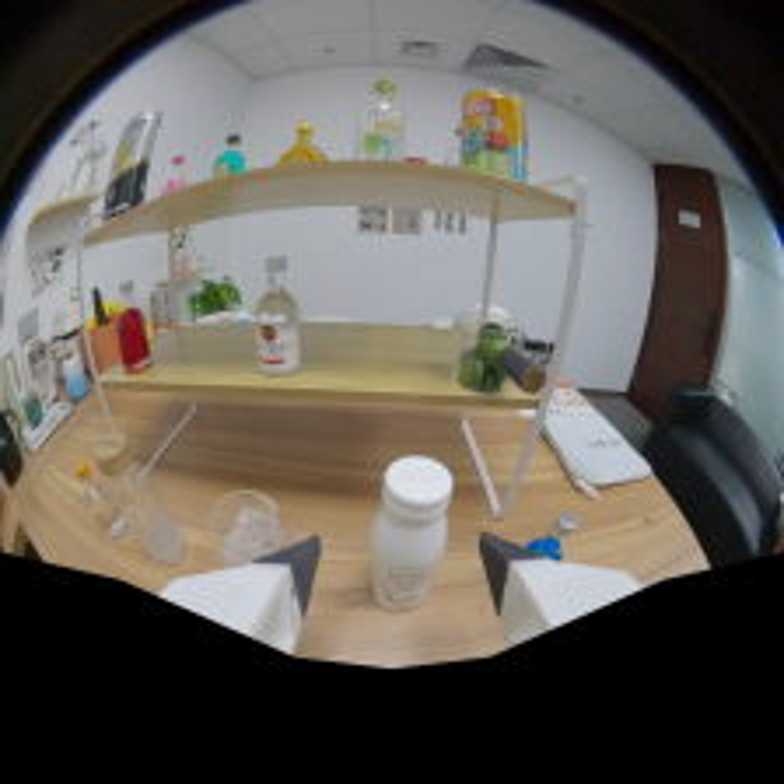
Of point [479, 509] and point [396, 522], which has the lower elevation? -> point [479, 509]
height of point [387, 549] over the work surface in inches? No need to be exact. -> 4 inches
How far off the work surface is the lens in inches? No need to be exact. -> 11 inches
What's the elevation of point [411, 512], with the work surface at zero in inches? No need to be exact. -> 6 inches
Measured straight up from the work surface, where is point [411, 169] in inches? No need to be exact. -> 13 inches
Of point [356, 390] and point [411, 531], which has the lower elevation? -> point [411, 531]
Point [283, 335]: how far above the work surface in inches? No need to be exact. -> 8 inches
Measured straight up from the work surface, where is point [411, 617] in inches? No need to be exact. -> 0 inches
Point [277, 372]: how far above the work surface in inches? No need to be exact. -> 7 inches
